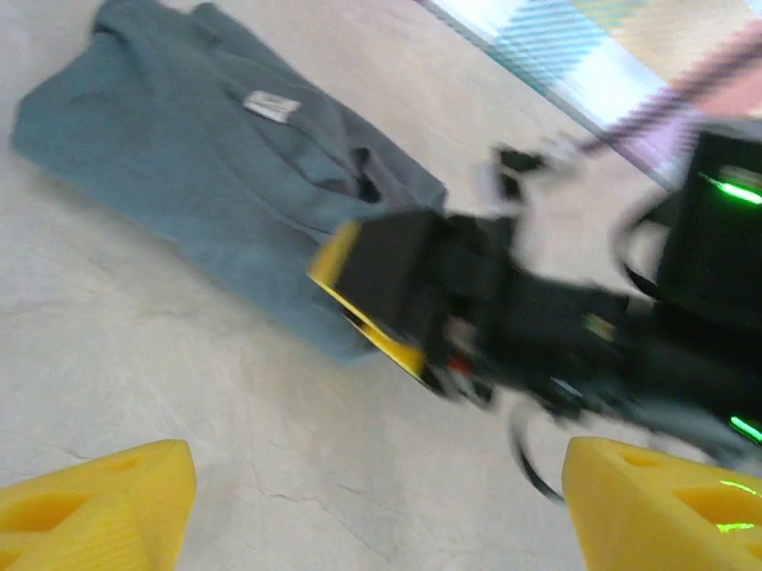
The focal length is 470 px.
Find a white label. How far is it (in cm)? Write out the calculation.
Location: (270, 106)
Endpoints: (246, 99), (290, 112)
Apparent size = √((290 − 246)² + (112 − 99)²) = 46 px
Actual size ≈ 2.6 cm
Distance = focal length × actual size ÷ apparent size = 470 × 2.6 ÷ 46 = 26.6 cm
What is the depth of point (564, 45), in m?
0.489
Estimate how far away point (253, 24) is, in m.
0.374
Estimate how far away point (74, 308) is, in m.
0.255
